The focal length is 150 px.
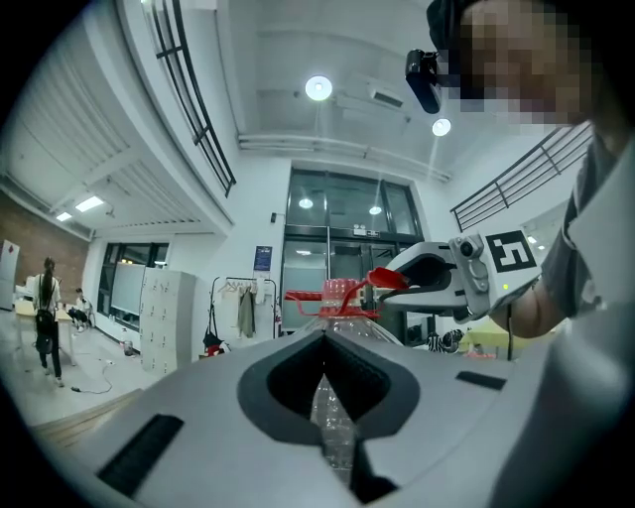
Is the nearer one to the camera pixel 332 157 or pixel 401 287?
pixel 401 287

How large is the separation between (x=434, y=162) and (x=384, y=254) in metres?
3.418

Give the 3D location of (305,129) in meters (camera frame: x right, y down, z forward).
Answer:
(-0.379, -3.179, 3.084)

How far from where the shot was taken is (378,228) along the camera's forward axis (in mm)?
3409

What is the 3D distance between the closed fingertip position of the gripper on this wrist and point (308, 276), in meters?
2.798

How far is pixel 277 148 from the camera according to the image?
3.052 m

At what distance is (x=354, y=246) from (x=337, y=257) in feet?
1.497

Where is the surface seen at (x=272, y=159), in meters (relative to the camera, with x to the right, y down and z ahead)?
(-1.162, -2.368, 3.184)

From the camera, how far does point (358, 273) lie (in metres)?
3.020

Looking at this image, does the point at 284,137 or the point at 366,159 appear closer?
the point at 284,137

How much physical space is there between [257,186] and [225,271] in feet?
6.194

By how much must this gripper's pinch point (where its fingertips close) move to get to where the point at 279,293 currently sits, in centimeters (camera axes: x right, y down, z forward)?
(-71.7, 58.0, 240.2)

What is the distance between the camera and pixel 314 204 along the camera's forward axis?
333.0 centimetres

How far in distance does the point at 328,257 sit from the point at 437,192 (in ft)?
13.332

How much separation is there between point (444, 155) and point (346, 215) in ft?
11.729

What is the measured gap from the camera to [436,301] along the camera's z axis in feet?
0.487

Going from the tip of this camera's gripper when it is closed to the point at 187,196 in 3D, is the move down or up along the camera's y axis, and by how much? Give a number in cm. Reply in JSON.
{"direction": "up", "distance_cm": 77.6}

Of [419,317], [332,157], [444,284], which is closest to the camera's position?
[444,284]

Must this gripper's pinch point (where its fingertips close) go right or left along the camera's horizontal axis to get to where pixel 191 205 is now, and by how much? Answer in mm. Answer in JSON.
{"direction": "left", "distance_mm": 1688}

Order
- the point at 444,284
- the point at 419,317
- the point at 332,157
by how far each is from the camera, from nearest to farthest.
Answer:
the point at 444,284 < the point at 419,317 < the point at 332,157

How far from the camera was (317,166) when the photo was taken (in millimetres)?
3508

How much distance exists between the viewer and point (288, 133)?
10.258 feet

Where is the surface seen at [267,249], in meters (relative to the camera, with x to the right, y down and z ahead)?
(-0.942, -0.127, 2.592)

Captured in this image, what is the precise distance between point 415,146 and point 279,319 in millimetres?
5121

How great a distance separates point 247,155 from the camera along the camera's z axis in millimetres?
3122

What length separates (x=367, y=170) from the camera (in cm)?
356.1
